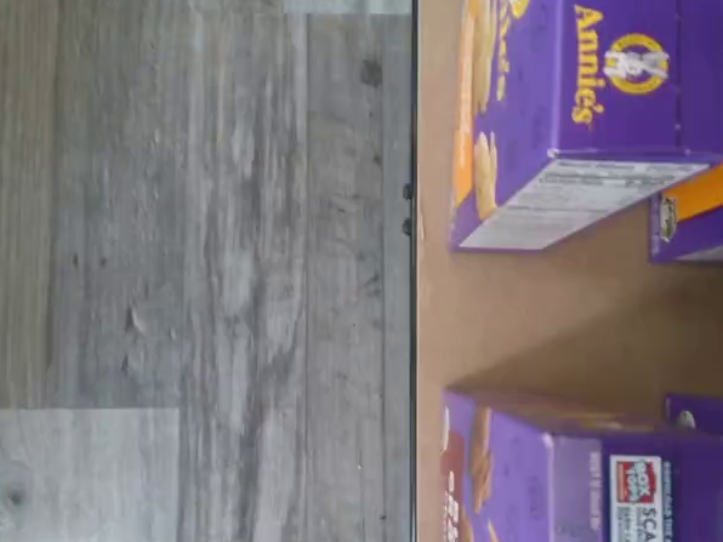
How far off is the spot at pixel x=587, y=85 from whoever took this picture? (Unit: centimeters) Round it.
19cm

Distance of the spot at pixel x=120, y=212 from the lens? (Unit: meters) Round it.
0.46m

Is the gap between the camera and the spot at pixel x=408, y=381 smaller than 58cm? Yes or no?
yes

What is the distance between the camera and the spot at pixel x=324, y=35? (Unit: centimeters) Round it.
47cm

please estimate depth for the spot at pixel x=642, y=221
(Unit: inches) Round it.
15in

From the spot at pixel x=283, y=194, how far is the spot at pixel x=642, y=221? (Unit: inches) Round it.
8in

